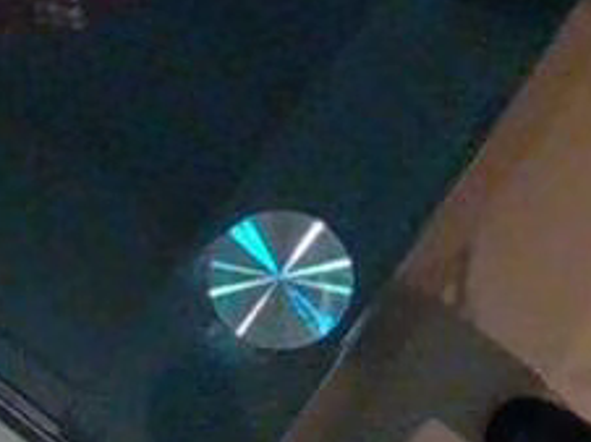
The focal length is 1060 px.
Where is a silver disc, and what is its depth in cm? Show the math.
Location: (275, 281)
Edges: (207, 296), (352, 264)
Span in the image = √((352 − 207)² + (296 − 264)²) = 148 px
Physical span ≈ 2.9 cm
Depth = focal length × physical span / span in the image = 1060 × 2.9 / 148 = 20.8 cm
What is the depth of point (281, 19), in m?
0.23
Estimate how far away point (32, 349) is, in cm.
20.6
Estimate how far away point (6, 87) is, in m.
0.23
